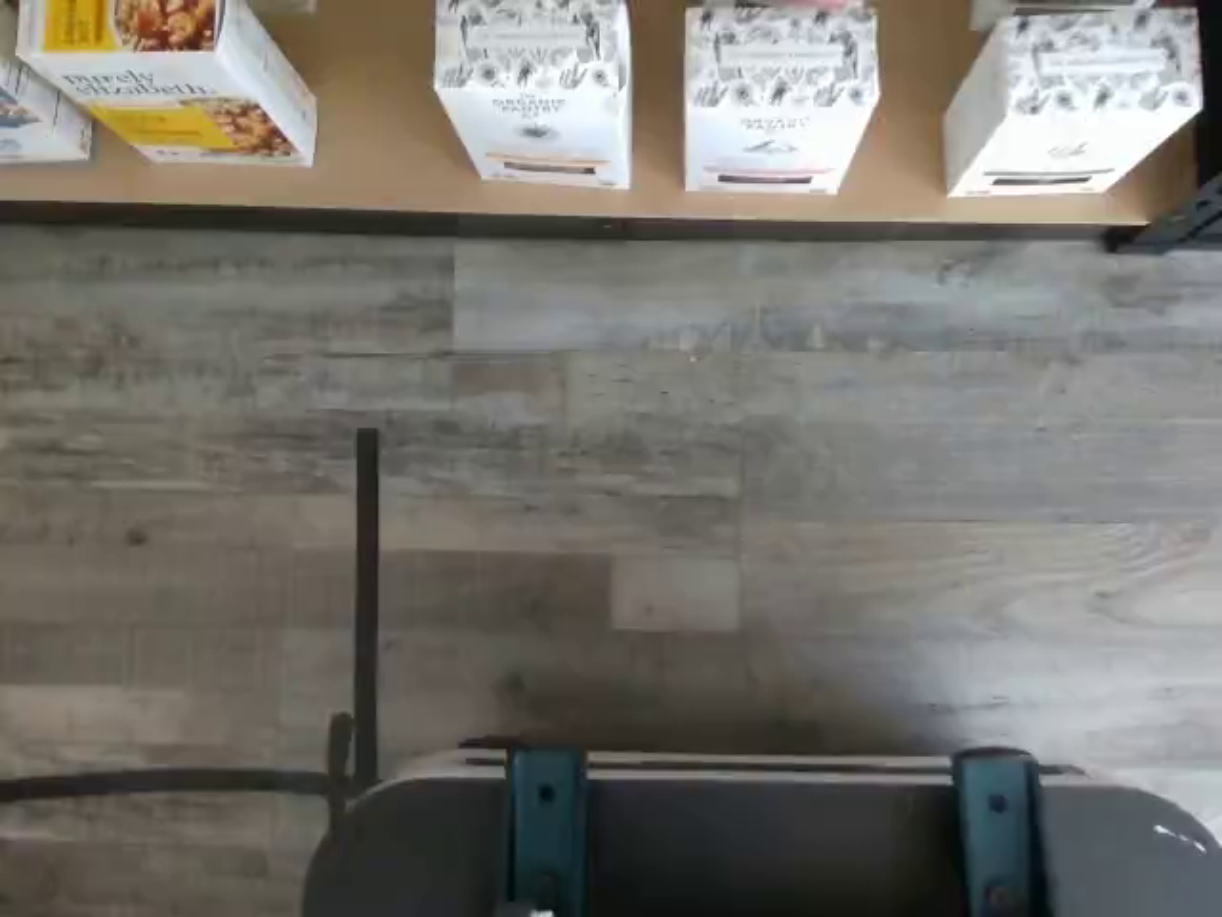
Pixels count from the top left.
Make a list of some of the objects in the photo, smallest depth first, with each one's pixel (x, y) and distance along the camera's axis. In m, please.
- white floral box: [1054, 104], 0.728 m
- white floral box: [783, 98], 0.731 m
- white floral box: [533, 90], 0.737 m
- white yellow granola box: [180, 81], 0.764 m
- white yellow granola box: [39, 123], 0.861 m

